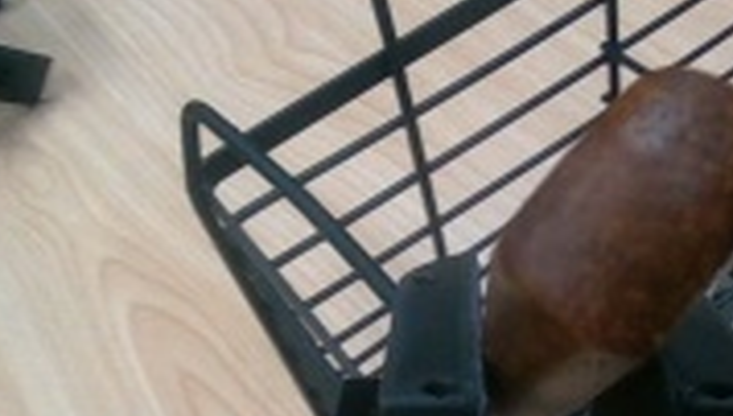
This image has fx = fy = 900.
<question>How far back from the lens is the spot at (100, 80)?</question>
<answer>Maybe 42.8 cm.</answer>
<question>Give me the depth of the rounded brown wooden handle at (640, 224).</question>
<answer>It's roughly 6.5 cm from the lens.</answer>
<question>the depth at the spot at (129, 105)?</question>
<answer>Depth: 40.9 cm.</answer>
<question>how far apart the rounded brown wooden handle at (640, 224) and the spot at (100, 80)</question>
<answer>Estimated: 39.3 cm.</answer>
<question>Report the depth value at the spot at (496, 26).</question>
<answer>The depth is 38.6 cm.</answer>
